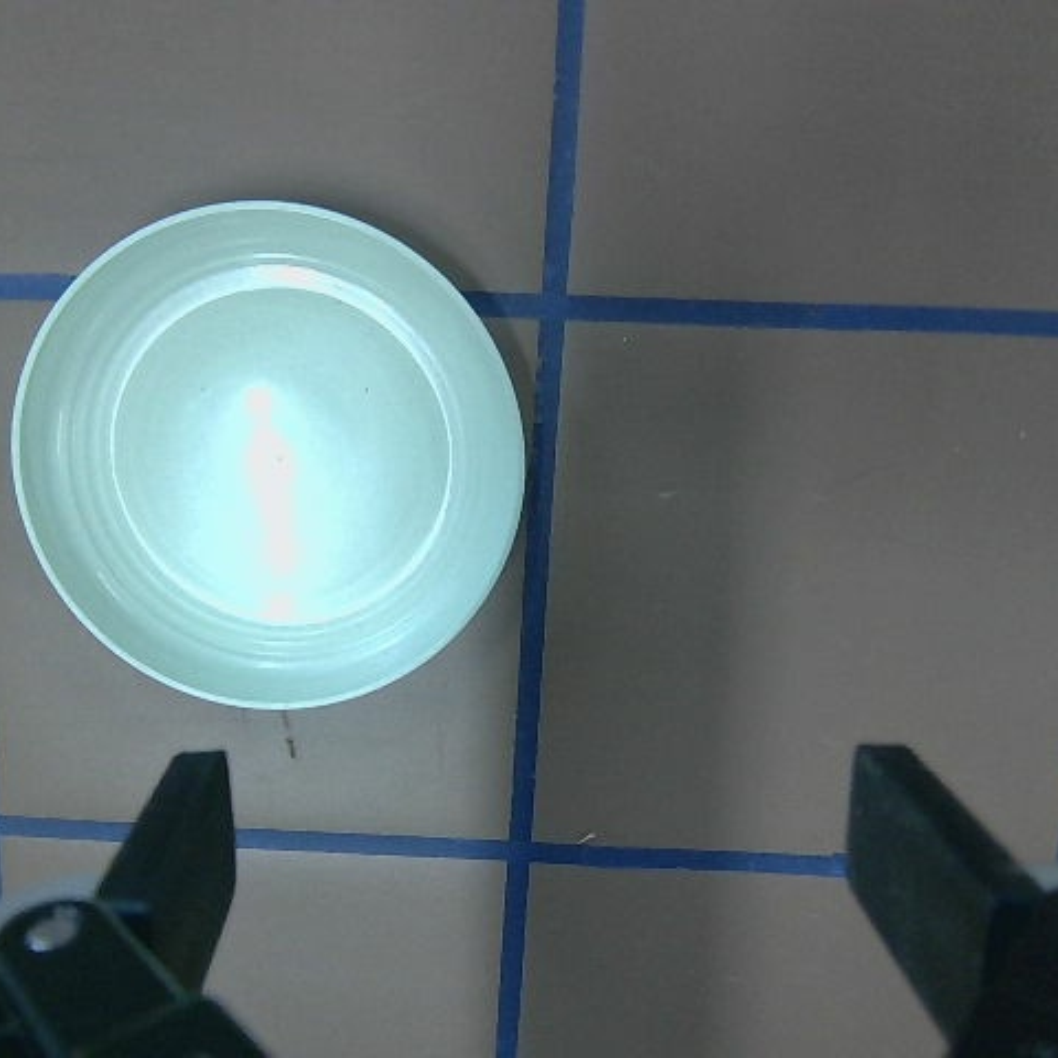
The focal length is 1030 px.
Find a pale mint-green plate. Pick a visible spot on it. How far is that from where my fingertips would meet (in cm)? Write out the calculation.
Where the fingertips would meet: at (539, 775), depth ≈ 15.9 cm
Pale mint-green plate: at (267, 463), depth ≈ 41.5 cm
Forward = object depth - fingertip depth = 41.5 - 15.9 = 25.6 cm
Right of the fingertips ≈ -9.1 cm
Down from the fingertips ≈ -6.3 cm
Total distance = sqrt(forward^2 + right^2 + down^2) = sqrt(25.6^2 + (-9.1)^2 + (-6.3)^2) = 27.9 cm
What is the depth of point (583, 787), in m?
0.449
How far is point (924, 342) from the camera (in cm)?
40.4
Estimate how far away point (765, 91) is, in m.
0.386
